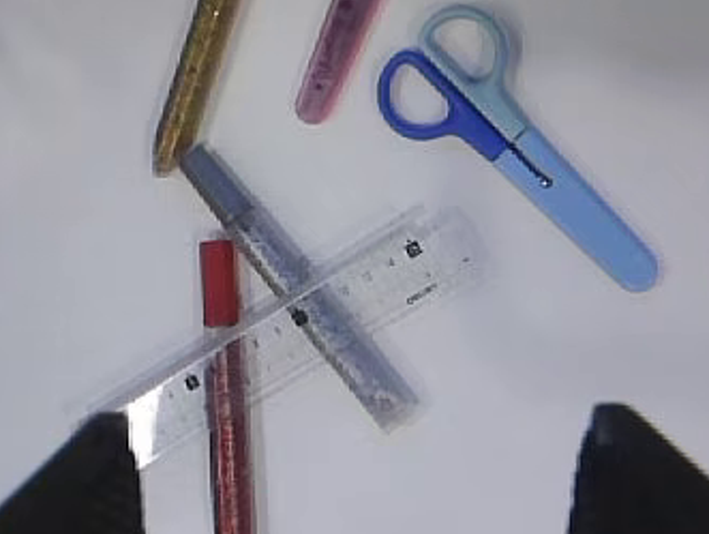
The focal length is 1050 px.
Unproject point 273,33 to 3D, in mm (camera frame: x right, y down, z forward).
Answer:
(-32, -91, 406)

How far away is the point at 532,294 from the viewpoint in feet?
1.25

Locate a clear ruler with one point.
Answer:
[294, 333]

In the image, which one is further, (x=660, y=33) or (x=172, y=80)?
(x=172, y=80)

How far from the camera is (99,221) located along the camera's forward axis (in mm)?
429

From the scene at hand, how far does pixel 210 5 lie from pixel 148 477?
187 mm

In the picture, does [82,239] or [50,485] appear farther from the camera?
[82,239]

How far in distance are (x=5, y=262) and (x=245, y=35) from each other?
14.0 cm

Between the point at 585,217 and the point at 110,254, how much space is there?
0.19 m

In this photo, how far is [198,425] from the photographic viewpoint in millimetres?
409

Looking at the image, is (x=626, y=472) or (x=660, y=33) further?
(x=660, y=33)

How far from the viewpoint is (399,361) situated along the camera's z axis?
39.4cm

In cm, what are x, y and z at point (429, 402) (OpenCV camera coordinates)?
(2.8, 5.0, 39.1)

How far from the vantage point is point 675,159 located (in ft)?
1.19

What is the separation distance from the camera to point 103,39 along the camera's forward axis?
0.43 metres

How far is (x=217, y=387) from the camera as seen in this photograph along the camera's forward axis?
15.82 inches

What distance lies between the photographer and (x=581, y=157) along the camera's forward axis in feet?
1.23

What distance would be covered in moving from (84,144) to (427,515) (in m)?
0.20
